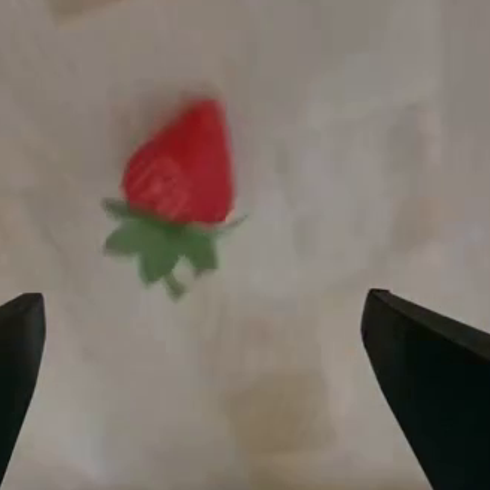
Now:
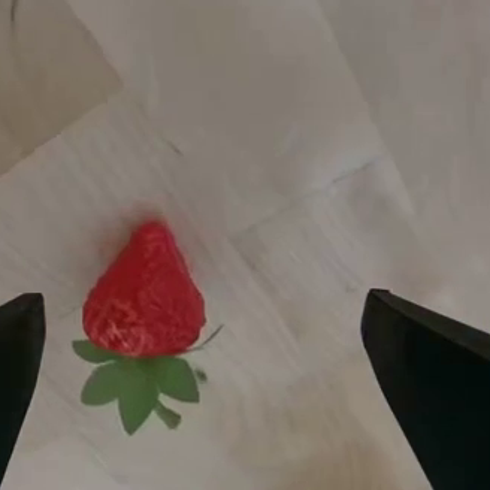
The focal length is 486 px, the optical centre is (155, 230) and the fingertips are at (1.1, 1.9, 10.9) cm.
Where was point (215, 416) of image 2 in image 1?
[204, 306]
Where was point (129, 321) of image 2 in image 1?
[173, 183]
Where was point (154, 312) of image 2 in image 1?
[197, 182]
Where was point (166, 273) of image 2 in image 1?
[215, 150]
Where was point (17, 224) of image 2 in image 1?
[81, 68]
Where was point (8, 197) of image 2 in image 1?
[79, 39]
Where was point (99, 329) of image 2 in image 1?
[141, 184]
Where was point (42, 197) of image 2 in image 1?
[113, 48]
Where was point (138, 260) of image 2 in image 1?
[192, 129]
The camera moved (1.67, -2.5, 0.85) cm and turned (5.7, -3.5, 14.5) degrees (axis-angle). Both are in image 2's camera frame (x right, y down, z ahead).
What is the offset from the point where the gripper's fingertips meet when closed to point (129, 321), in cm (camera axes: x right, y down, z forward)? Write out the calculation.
In image 1: (173, 183)
Lens distortion: small
Without the rotation = (173, 183) rotated by (-5.7, 3.5, -14.5) degrees = (196, 224)
Shift in y = 224 − 321 = -97 px
Pixels from centre = 224 − 230 = -6 px
Depth = (focal length × move down − pixels from centre × move ahead) ÷ shift = (486 × (-2.5) − (-6) × 0.85) ÷ (-97) = (-1215 − (-5.1)) ÷ (-97) = -1209.9 ÷ (-97) = 12.5 cm
Right of the camera = (x − centre x) × depth ÷ focal length = (129 − 155) × 12.5 ÷ 486 = -0.7 cm
Down from the camera = (y − centre y) × depth ÷ focal length = (321 − 230) × 12.5 ÷ 486 = 2.3 cm
Offset = (right, down, depth) − fingertips = (-0.7, 2.3, 12.5) − (1.1, 1.9, 10.9) = (-1.8, 0.4, 1.6) cm
Between the fingers? maybe
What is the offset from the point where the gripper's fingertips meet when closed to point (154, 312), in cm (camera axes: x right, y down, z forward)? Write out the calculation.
In image 1: (197, 182)
Lens distortion: small
Without the rotation = (197, 182) rotated by (-5.7, 3.5, -14.5) degrees = (219, 217)
Shift in y = 217 − 312 = -95 px
Pixels from centre = 217 − 230 = -13 px
Depth = (focal length × move down − pixels from centre × move ahead) ÷ shift = (486 × (-2.5) − (-13) × 0.85) ÷ (-95) = (-1215 − (-11.05)) ÷ (-95) = -1203.95 ÷ (-95) = 12.7 cm
Right of the camera = (x − centre x) × depth ÷ focal length = (154 − 155) × 12.7 ÷ 486 = 0.0 cm
Down from the camera = (y − centre y) × depth ÷ focal length = (312 − 230) × 12.7 ÷ 486 = 2.1 cm
Offset = (right, down, depth) − fingertips = (0.0, 2.1, 12.7) − (1.1, 1.9, 10.9) = (-1.1, 0.2, 1.8) cm
Between the fingers? no
